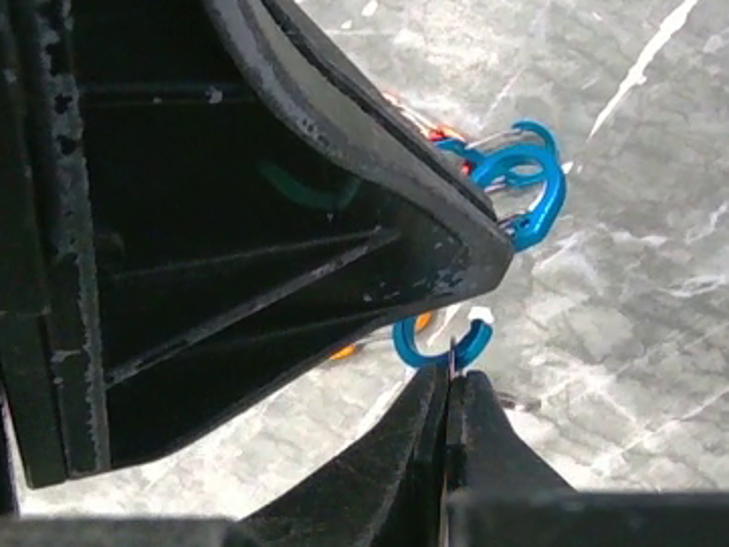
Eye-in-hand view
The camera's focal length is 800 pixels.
how far past the surface at <146, 285> is the surface at <556, 271>, depth-wise
[meters] 0.175
Where along the depth axis is the surface at <709, 126>, counting from the camera, in meters? 0.265
Depth reading at the surface at <538, 336>, in meters? 0.271
